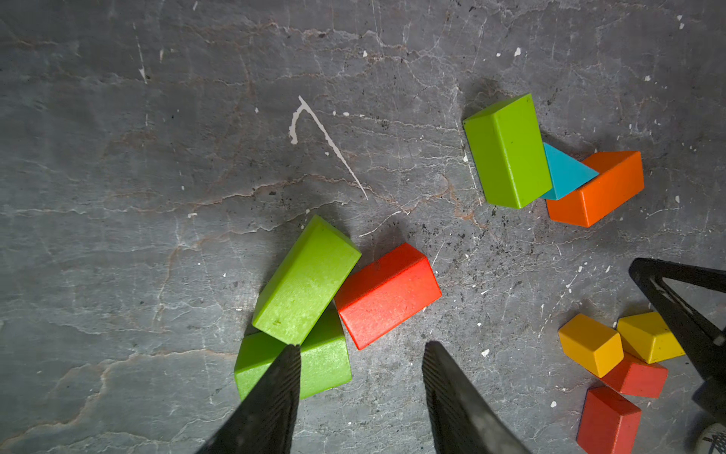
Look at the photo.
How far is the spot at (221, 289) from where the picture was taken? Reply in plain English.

I'd say 15.1 cm.

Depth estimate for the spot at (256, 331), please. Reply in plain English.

16.1 cm or so.

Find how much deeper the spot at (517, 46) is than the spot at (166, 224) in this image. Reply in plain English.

That's about 3.7 cm.

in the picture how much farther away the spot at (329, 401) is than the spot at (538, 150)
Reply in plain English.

2.5 cm farther.

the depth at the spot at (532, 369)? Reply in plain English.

The camera is 23.3 cm from the spot at (532, 369).

